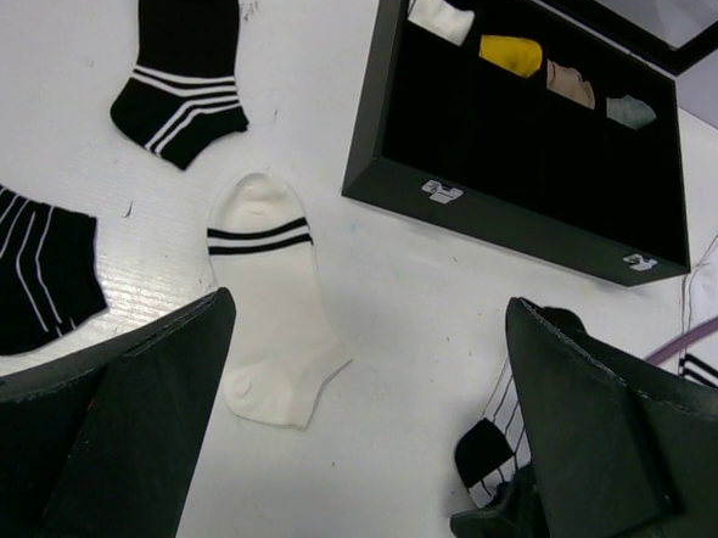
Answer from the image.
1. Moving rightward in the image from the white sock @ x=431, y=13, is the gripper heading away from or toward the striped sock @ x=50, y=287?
away from
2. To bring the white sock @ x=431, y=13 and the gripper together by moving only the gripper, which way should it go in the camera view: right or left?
right
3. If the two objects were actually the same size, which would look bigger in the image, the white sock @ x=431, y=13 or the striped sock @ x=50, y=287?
the striped sock
